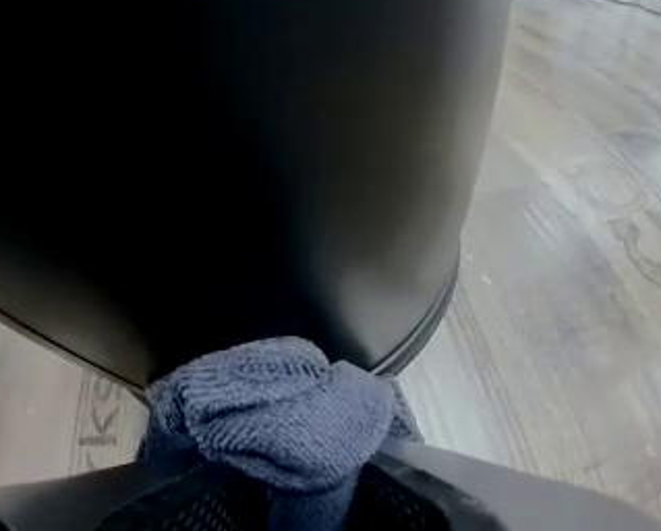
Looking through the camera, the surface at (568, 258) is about 14.6 centimetres away.
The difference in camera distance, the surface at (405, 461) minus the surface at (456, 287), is -6.9 centimetres.
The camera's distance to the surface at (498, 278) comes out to 14.5 centimetres.
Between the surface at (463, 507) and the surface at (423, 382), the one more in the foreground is the surface at (463, 507).
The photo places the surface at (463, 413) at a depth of 11.2 centimetres.
